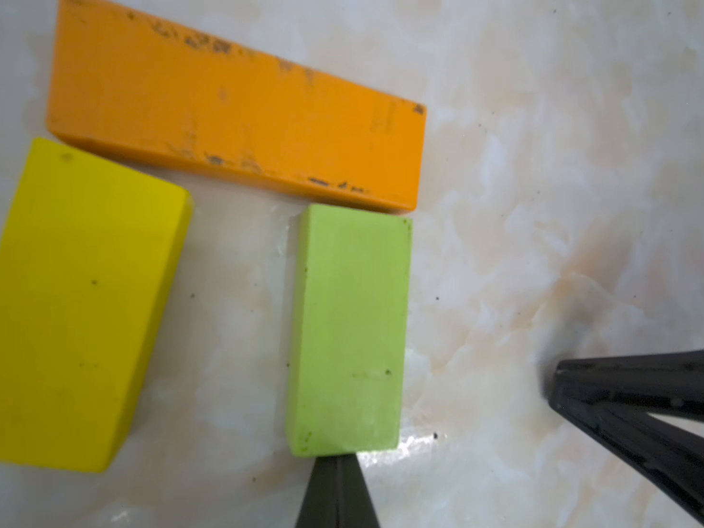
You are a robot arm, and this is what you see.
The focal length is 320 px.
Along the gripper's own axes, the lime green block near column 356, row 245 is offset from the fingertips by 5 millimeters right, 58 millimeters up and 16 millimeters forward.
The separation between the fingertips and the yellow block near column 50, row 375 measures 73 millimeters.
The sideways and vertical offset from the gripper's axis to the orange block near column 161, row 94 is 39 millimeters left and 90 millimeters up.
